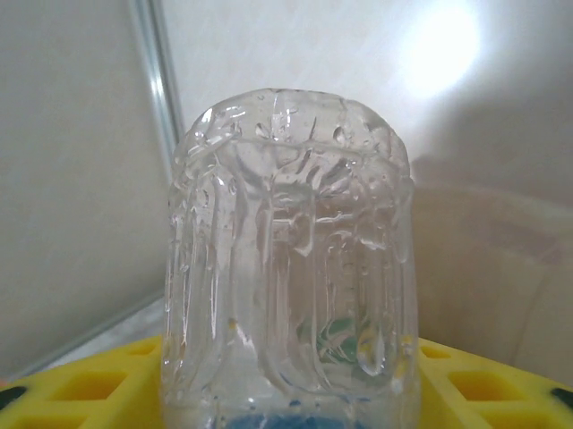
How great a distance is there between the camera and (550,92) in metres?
0.29

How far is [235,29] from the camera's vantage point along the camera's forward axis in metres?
0.49

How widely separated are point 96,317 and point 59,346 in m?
0.07

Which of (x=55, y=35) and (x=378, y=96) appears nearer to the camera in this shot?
(x=378, y=96)

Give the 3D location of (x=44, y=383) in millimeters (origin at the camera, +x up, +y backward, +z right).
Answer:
(-31, -64, -45)

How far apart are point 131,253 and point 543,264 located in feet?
2.21

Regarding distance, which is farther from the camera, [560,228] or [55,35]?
[55,35]

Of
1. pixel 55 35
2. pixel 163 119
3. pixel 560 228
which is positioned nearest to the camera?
pixel 560 228

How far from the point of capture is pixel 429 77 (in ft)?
1.14

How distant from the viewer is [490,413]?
57mm

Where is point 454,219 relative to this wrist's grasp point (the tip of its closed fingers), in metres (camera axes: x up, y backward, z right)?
(0.034, -0.258, 0.167)

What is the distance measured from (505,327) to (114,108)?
65.7cm

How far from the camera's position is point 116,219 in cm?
66.7

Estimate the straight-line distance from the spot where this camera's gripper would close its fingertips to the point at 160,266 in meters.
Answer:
0.73

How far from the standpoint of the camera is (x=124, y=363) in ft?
0.24

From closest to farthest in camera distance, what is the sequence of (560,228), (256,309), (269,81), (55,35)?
(256,309) → (560,228) → (269,81) → (55,35)

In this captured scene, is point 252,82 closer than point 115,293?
Yes

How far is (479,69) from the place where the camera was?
31.6cm

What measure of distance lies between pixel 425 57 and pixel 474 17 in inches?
1.99

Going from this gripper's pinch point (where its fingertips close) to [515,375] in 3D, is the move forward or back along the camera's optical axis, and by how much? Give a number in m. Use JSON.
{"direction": "back", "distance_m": 0.025}

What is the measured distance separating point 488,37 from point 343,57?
0.488ft

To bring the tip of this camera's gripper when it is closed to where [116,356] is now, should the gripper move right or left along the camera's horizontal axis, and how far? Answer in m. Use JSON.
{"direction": "left", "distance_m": 0.038}

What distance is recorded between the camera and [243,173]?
72 millimetres

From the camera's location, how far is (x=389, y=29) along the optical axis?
1.158 ft

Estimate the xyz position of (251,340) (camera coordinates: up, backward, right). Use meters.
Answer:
(-0.022, -0.064, -0.006)

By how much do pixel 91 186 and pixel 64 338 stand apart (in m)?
0.28

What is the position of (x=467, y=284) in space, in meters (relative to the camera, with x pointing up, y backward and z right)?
(-0.071, -0.368, 0.191)
